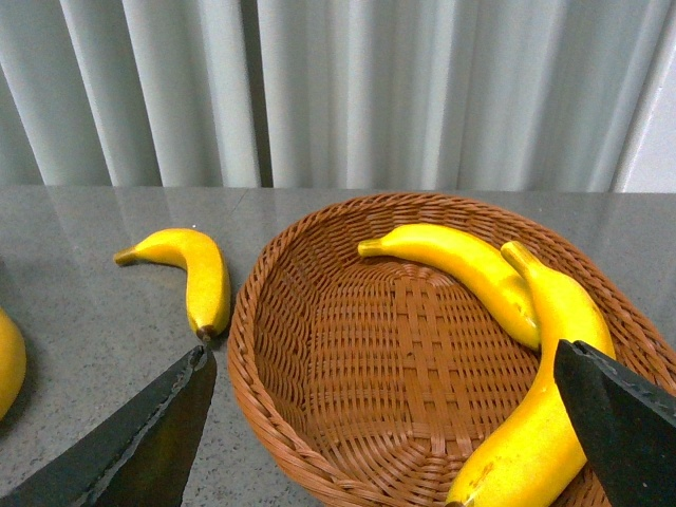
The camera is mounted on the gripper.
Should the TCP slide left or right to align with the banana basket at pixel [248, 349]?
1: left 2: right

1

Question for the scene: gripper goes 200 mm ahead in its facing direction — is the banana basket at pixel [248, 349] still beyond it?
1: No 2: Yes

1

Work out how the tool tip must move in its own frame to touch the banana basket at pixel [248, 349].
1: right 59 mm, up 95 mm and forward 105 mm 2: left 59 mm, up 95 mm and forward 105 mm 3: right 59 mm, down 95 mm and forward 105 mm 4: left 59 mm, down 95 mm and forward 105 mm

4

